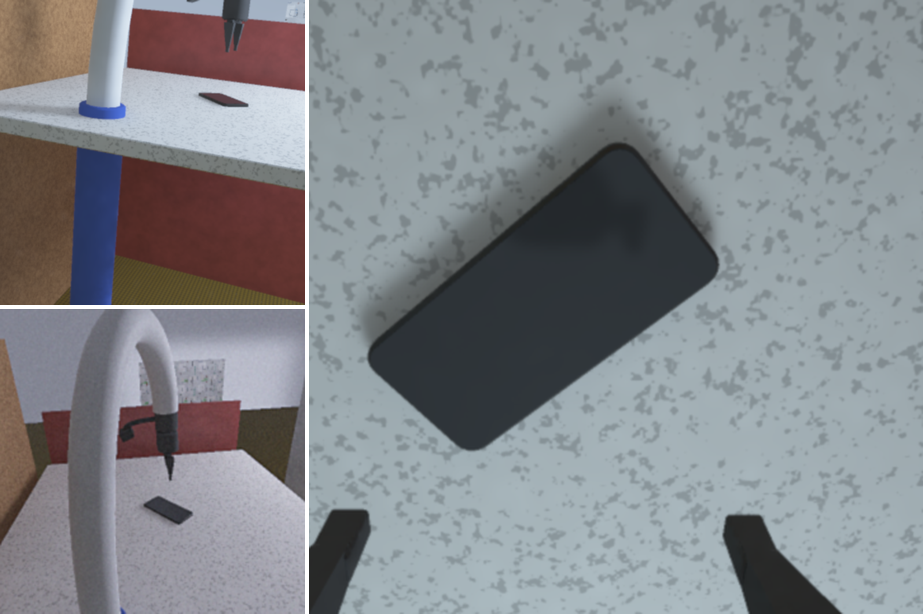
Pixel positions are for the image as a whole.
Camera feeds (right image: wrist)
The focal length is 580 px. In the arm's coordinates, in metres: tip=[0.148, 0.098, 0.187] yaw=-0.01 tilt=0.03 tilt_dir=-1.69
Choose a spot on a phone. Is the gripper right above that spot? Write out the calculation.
Phone: pixel (547, 300)
Spot straight below the gripper: (554, 325)
Error right in the image ≈ -0.003 m
Error up in the image ≈ 0.011 m
Image right, in the arm's axes = (cos(yaw), sin(yaw)) = (cos(-0.01), sin(-0.01)) = (1.000, -0.010)
Image up, in the arm's axes = (-sin(yaw), cos(yaw)) = (0.010, 1.000)
Move = error right × image right + error up × image up = -0.003 × (1.000, -0.010) + 0.011 × (0.010, 1.000) = (-0.003, 0.011) m
Goal = tip + move = (0.148, 0.098) + (-0.003, 0.011) = (0.145, 0.109) m
Distance to move = √((-0.003)² + 0.011²) = 0.011 m
Lined up (within 0.02 m)? 0.011 < 0.02, so yes
